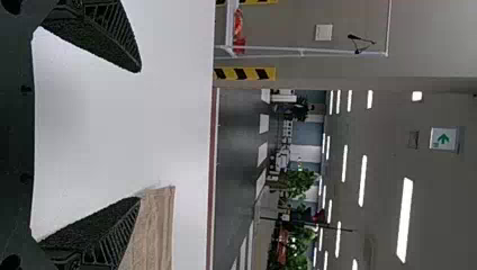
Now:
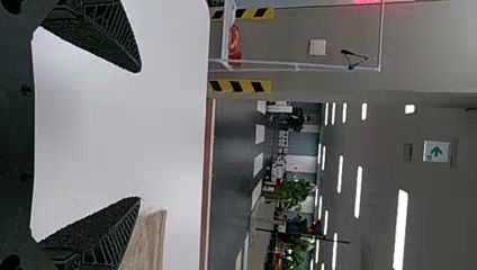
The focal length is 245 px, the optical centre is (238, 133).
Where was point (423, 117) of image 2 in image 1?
[430, 104]
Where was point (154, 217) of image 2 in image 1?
[163, 192]
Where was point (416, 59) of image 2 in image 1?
[425, 43]
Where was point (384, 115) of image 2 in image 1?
[390, 103]
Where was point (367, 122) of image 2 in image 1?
[372, 110]
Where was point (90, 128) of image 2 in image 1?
[98, 97]
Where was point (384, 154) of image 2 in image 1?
[389, 143]
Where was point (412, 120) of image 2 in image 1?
[418, 108]
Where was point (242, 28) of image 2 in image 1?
[246, 13]
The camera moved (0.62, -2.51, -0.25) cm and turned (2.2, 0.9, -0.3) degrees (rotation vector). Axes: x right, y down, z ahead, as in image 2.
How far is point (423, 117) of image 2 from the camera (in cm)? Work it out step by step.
In image 1: (430, 104)
Lens distortion: small
Without the rotation = (430, 104) rotated by (-2.2, -0.9, 0.3) degrees = (423, 115)
Shift in y = 115 − 117 = -2 px, too small to triangulate
Depth by eye ≈ 323.5 cm
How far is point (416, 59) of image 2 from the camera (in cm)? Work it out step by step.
In image 1: (425, 43)
Lens distortion: small
Without the rotation = (425, 43) rotated by (-2.2, -0.9, 0.3) degrees = (417, 55)
Shift in y = 55 − 59 = -4 px, too small to triangulate
Depth by eye ≈ 181.0 cm
